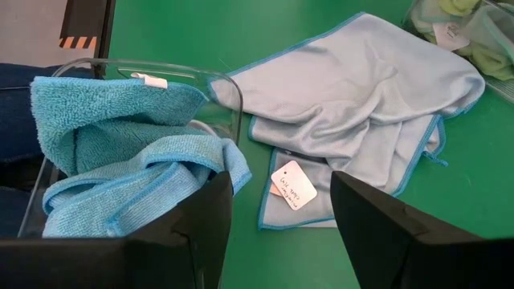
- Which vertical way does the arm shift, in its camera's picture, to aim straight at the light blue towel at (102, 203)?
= down
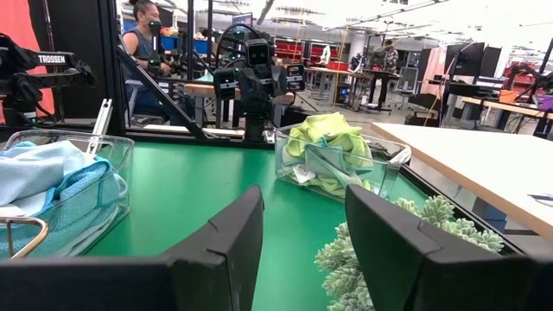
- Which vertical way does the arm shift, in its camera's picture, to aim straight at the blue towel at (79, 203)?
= down
